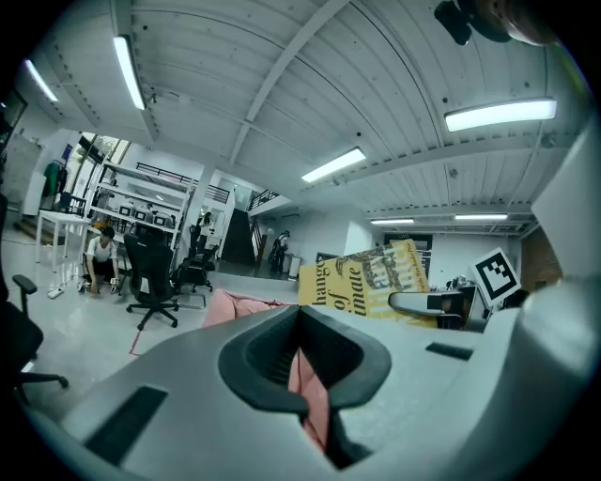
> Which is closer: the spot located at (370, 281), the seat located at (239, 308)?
the spot located at (370, 281)
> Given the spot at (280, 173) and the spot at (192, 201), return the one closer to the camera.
the spot at (192, 201)
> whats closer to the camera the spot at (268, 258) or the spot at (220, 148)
the spot at (220, 148)
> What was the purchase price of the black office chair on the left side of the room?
The price of the chair cannot be determined from the photo.
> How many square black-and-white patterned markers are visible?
One marker.
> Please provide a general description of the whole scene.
The image is a wide-angle view of a bright indoor workspace with a white ribbed ceiling and long light fixtures. Pale gripper parts fill the foreground, with pink material and a yellow printed item just beyond them. Black office chairs, white shelving and a person crouching near the floor appear in the background on the left.
